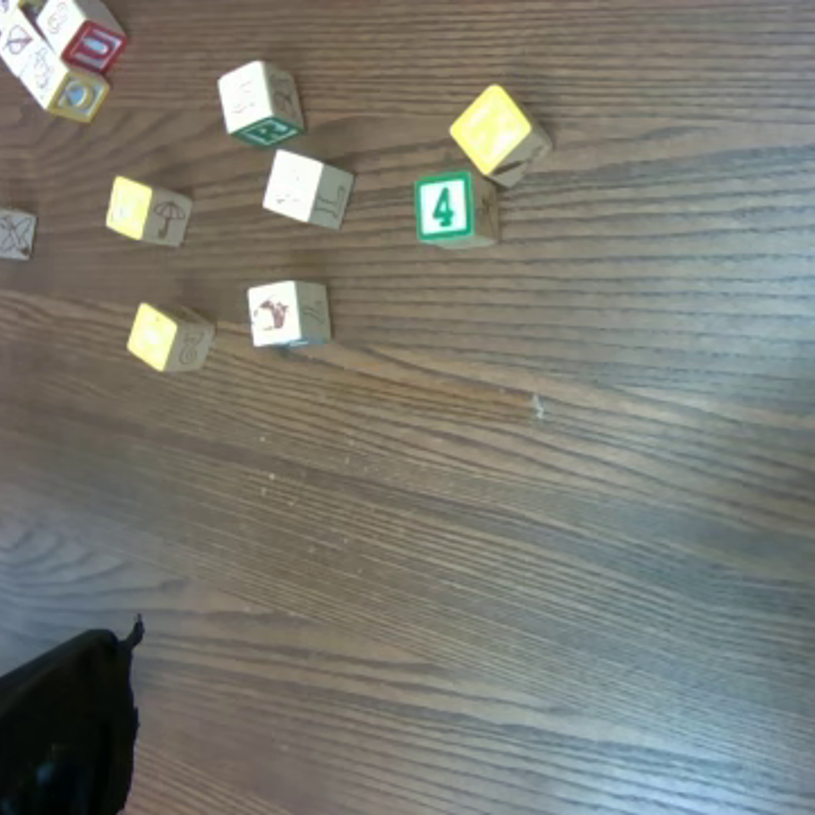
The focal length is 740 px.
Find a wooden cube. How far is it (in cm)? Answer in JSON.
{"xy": [503, 136], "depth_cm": 32.4}
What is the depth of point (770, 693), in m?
0.326
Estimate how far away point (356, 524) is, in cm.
40.4
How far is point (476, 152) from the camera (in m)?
0.331
